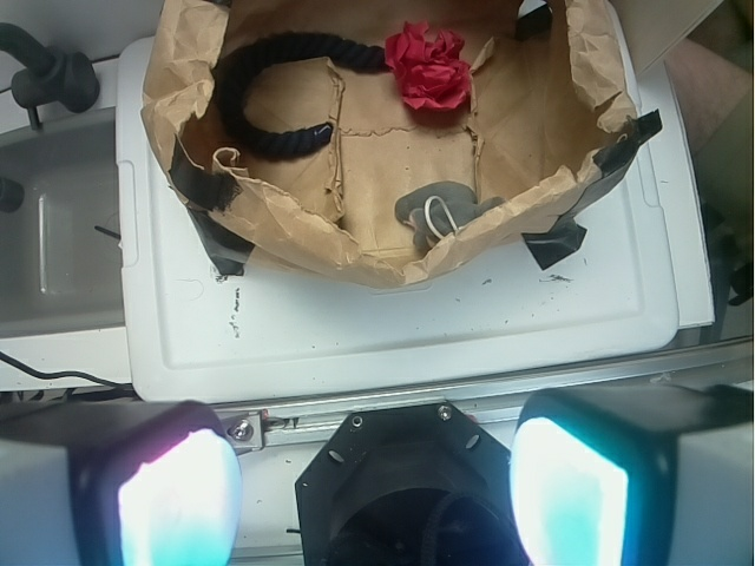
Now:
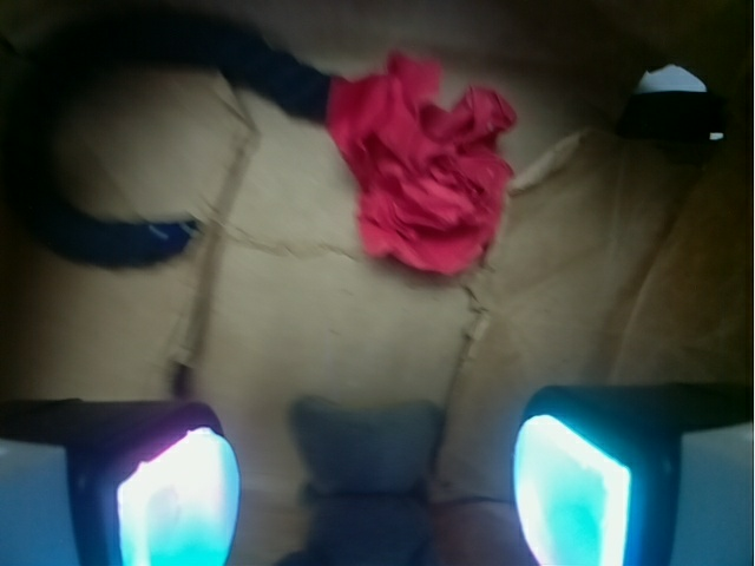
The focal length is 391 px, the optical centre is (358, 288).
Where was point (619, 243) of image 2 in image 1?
[535, 89]
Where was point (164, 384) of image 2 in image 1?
[326, 211]
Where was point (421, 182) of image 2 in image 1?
[431, 67]
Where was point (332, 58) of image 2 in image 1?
[373, 41]
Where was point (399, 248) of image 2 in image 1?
[428, 101]
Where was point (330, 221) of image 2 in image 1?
[390, 115]
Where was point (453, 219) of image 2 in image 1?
[449, 77]
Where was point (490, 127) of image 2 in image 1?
[453, 45]
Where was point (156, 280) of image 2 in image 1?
[311, 161]
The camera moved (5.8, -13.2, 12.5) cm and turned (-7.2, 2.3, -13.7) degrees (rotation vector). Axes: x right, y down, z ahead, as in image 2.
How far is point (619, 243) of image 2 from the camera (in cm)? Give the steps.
Match in image 1: (535, 89)
Lens distortion: too large to triangulate
Depth ≈ 14.3 cm
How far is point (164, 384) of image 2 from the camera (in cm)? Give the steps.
Match in image 1: (326, 211)
Lens distortion: small
Corrected for the turn = (326, 211) rotated by (7.2, -2.3, 13.7) degrees = (335, 151)
Disparity in y = 151 - 384 = -233 px
Pixels from centre = 151 - 288 = -137 px
Depth = (focal length · move down - pixels from centre · move ahead) / disparity = (391 · (-13.2) - (-137) · 12.5) / (-233) = (-5161.2 - (-1712.5)) / (-233) = -3448.7 / (-233) = 14.8 cm
